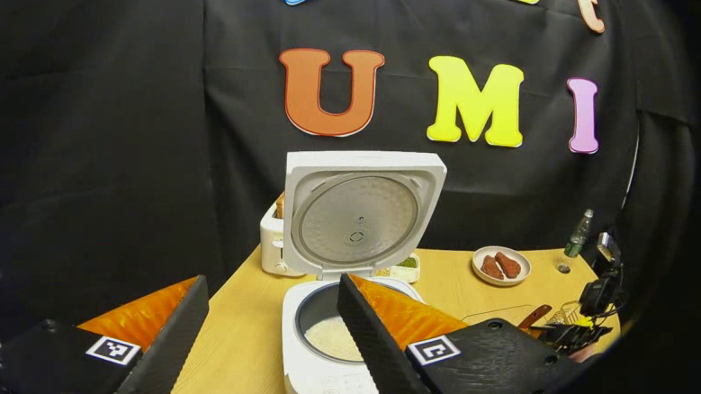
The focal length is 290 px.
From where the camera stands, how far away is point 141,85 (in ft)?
1.748

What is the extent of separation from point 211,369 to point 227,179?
69.8cm

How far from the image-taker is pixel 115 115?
1.605 feet

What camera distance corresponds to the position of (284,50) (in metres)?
0.740

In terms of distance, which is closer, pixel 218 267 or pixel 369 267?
pixel 369 267

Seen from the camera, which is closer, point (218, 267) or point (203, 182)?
point (203, 182)

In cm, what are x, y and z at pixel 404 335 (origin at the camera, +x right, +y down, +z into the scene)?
(2.4, 6.1, 9.8)

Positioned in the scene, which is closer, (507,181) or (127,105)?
(127,105)

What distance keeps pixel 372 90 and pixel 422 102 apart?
0.158 metres

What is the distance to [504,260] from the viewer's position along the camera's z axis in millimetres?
754

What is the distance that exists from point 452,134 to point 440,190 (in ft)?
1.662

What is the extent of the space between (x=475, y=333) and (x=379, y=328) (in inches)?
1.52

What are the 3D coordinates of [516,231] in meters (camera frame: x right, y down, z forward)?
(0.601, 0.161, 0.906)

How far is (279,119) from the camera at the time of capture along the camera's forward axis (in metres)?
0.816

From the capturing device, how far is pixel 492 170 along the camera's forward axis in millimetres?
866

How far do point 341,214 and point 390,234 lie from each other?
9.7 cm

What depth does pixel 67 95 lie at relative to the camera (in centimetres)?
35.1

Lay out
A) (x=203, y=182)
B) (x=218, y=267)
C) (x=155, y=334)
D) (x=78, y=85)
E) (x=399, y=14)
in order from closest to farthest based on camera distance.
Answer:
(x=155, y=334), (x=78, y=85), (x=399, y=14), (x=203, y=182), (x=218, y=267)

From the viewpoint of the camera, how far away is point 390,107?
81.0cm

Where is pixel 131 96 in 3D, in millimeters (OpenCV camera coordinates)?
(-534, -272, 518)

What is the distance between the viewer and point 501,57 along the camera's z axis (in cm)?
73.1

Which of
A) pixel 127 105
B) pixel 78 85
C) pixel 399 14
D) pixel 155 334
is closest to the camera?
pixel 155 334
